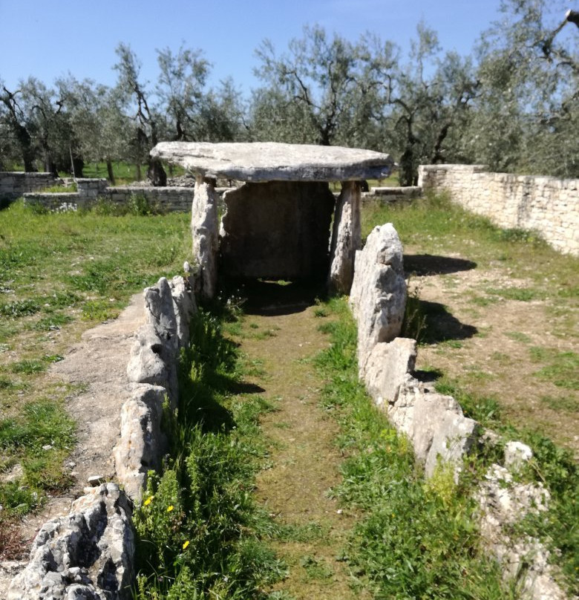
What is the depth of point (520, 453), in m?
4.062
